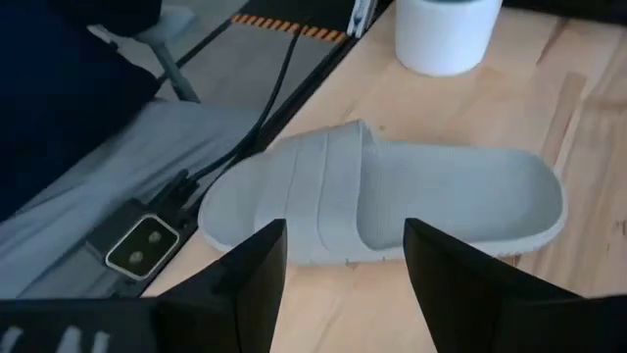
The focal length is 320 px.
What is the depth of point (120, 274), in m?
0.220
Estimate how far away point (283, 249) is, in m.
0.093
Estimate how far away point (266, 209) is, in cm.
21.2
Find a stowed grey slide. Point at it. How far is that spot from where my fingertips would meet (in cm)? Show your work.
Where the fingertips would meet: pixel (351, 231), depth ≈ 10.9 cm
Stowed grey slide: pixel (345, 181), depth ≈ 19.8 cm
Ahead = object depth − fingertip depth = 19.8 − 10.9 = 8.9 cm
Right of the fingertips ≈ 0.5 cm
Down from the fingertips ≈ -1.5 cm
Straight-line distance = √(ahead² + right² + down²) = √(8.9² + 0.5² + (-1.5)²) = 9.0 cm
